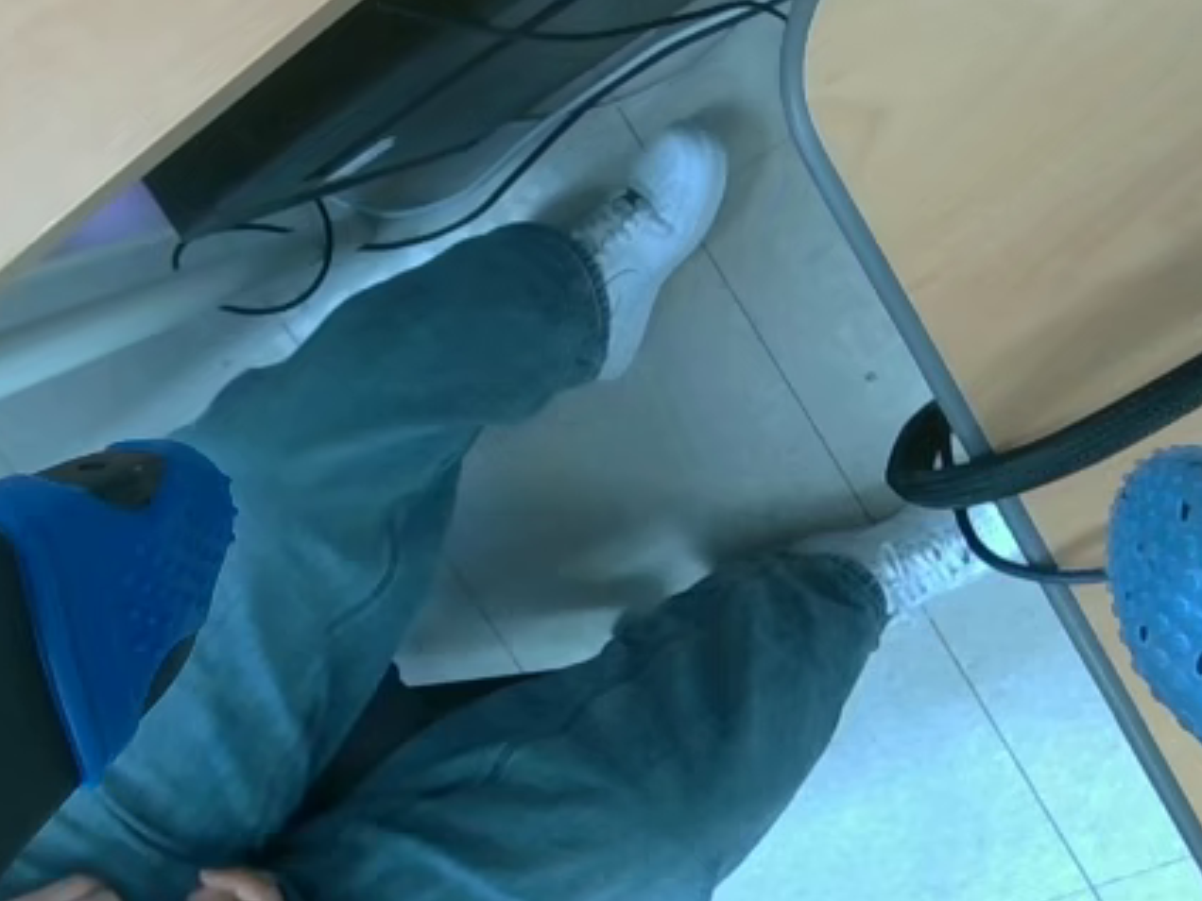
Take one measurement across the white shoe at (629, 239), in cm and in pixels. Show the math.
True size ≈ 9.6 cm
Endpoints: (590, 217), (676, 267)
Size in pixels = √((676 − 590)² + (267 − 217)²) = 99 px
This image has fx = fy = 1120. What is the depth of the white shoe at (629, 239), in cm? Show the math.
Distance from the camera = focal length × true size / size in pixels = 1120 × 9.6 / 99 = 108.6 cm
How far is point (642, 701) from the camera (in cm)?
87.6
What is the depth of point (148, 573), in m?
0.101
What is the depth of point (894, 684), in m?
1.223
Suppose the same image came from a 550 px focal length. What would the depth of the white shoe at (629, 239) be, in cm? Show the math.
Distance from the camera = focal length × true size / size in pixels = 550 × 9.6 / 99 = 53.3 cm
